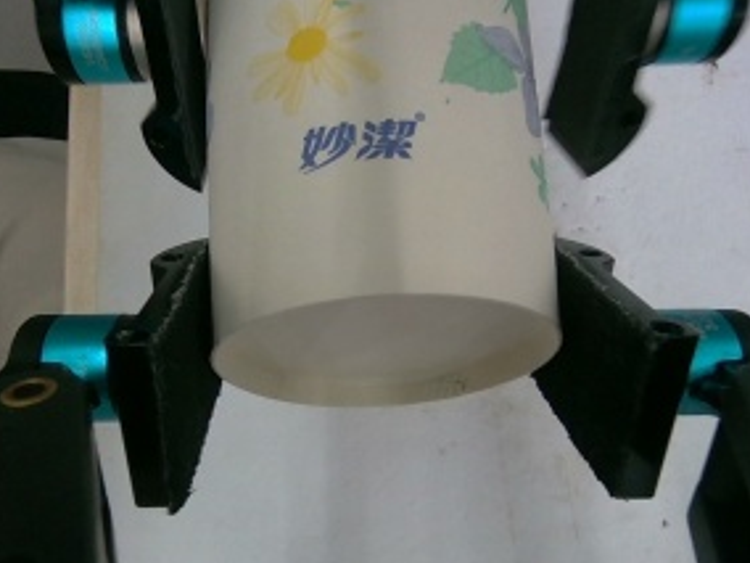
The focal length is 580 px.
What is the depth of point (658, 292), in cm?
22.3
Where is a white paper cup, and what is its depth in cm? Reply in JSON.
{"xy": [381, 257], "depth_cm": 7.0}
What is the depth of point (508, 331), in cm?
8.5
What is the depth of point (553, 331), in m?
0.084
